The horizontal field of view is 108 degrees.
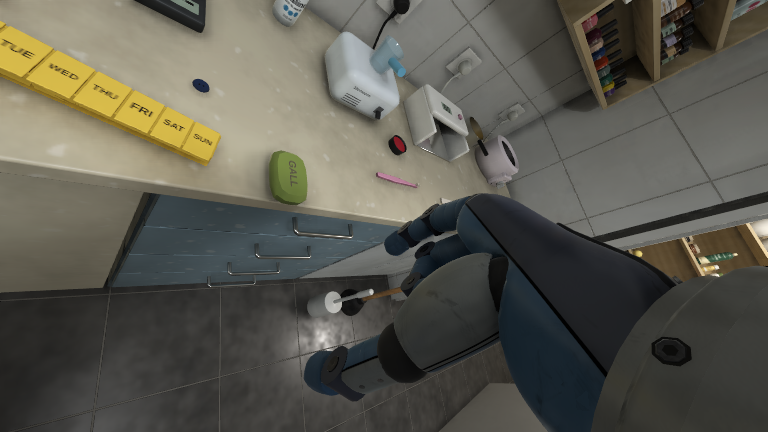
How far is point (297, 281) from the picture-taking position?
51.24 inches

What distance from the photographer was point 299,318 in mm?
1246

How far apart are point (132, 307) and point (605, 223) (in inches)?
63.71

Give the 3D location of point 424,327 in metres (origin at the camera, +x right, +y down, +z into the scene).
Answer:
(0.011, 0.031, 0.079)

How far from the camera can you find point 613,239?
1091 millimetres

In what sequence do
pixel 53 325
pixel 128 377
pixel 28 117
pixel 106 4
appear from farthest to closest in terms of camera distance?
pixel 128 377, pixel 53 325, pixel 106 4, pixel 28 117

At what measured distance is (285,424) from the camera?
41.81 inches

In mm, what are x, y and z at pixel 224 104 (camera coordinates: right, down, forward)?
(-228, -160, 404)

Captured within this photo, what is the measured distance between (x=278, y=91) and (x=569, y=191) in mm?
1121

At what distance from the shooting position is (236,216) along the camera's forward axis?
0.502 m

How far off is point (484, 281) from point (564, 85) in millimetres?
1287

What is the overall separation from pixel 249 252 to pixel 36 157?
0.495 m

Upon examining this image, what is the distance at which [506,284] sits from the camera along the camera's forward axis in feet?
0.230

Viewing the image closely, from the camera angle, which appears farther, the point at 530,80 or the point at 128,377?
the point at 530,80

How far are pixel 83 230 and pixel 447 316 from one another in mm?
618

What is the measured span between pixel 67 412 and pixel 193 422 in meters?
0.304

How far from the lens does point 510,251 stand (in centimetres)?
7.7

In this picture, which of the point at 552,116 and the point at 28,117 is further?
the point at 552,116

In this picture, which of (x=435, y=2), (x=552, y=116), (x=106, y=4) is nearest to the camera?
(x=106, y=4)

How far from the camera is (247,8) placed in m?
0.505

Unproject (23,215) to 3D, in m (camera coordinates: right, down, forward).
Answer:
(-0.481, -0.001, 0.377)

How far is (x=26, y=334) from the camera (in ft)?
2.365

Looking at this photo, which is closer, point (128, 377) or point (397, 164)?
point (397, 164)
